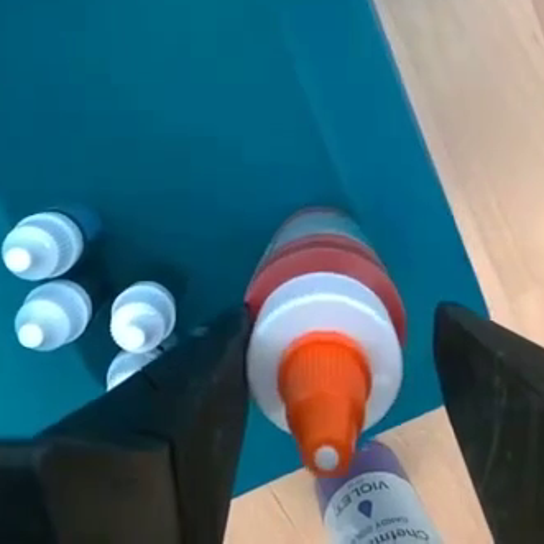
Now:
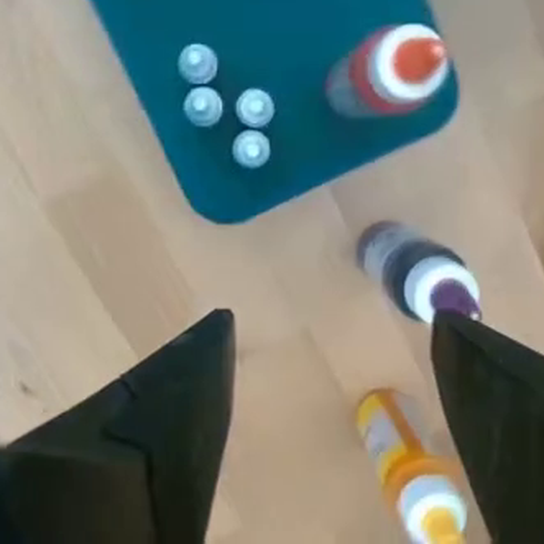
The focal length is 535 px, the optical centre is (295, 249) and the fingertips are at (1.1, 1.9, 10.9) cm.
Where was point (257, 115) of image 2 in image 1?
[143, 334]
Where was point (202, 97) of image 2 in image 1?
[52, 301]
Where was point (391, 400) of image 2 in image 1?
out of view
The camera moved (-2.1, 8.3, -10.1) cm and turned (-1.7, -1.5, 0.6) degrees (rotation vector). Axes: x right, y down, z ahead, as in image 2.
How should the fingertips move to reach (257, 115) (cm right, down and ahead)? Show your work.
Match in image 1: (143, 334)
Lens distortion: small
Without the rotation = (143, 334) rotated by (1.7, 1.5, -0.6) degrees = (159, 319)
Disparity in y = 319 - 115 = 204 px
Pixels from centre = 319 - 249 = 70 px
Depth = (focal length * move down - pixels from centre * move ahead) / disparity = (535 * 8.3 - 70 * (-10.1)) / 204 = (4440.5 - (-707)) / 204 = 5147.5 / 204 = 25.2 cm
Right of the camera = (x - centre x) * depth / focal length = (257 - 295) * 25.2 / 535 = -1.8 cm
Down from the camera = (y - centre y) * depth / focal length = (115 - 249) * 25.2 / 535 = -6.3 cm
From the fingertips = (right, down, depth) - fingertips = (-1.8, -6.3, 25.2) - (1.1, 1.9, 10.9) = (-2.9, -8.2, 14.3) cm
Between the fingers? no
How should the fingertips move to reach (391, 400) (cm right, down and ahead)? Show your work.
Match in image 1: out of view, so can't triangulate
Depth ~ 31.4 cm
Right of the camera = (x - centre x) * depth / focal length = (391 - 295) * 31.4 / 535 = 5.6 cm
Down from the camera = (y - centre y) * depth / focal length = (400 - 249) * 31.4 / 535 = 8.9 cm
From the fingertips = (right, down, depth) - fingertips = (5.6, 8.9, 31.4) - (1.1, 1.9, 10.9) = (4.5, 7.0, 20.5) cm
Between the fingers? no
